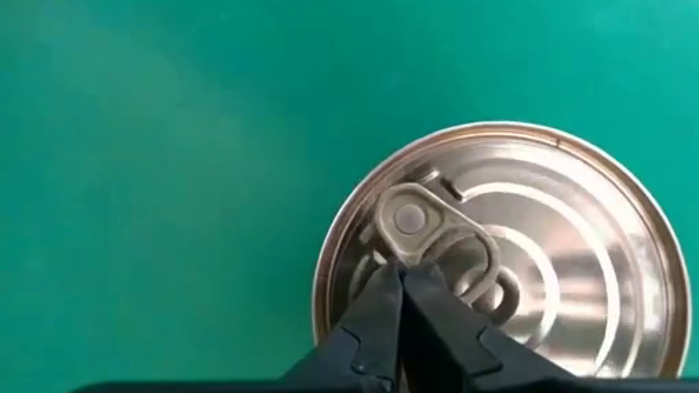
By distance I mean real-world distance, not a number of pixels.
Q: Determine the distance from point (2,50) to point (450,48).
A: From point (2,50) to point (450,48) it is 13.6 centimeters.
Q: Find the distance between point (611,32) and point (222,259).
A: In the real scene, point (611,32) and point (222,259) are separated by 13.7 centimeters, point to point.
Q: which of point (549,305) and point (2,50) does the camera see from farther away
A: When point (549,305) and point (2,50) are compared by camera distance, the farther is point (2,50).
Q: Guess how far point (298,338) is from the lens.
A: Point (298,338) appears at a camera distance of 13.7 centimeters.
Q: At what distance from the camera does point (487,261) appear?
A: In camera coordinates, point (487,261) has a depth of 11.4 centimeters.
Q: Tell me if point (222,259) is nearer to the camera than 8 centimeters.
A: No
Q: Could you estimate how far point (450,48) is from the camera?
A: The range from the camera to point (450,48) is 13.4 centimeters.
